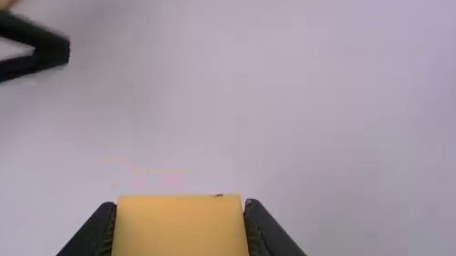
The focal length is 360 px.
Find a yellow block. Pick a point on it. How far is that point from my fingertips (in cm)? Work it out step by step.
Where the fingertips would meet: at (179, 220), depth ~ 9.5 cm
Yellow block: at (180, 247), depth ~ 8.1 cm
Forward = object depth - fingertip depth = 8.1 - 9.5 = -1.4 cm
Right of the fingertips ~ 0.0 cm
Down from the fingertips ~ 0.1 cm
Distance = sqrt(forward**2 + right**2 + down**2) = sqrt((-1.4)**2 + 0.0**2 + 0.1**2) = 1.4 cm
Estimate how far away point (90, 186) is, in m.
0.284
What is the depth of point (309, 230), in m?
0.220
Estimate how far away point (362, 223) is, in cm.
21.1
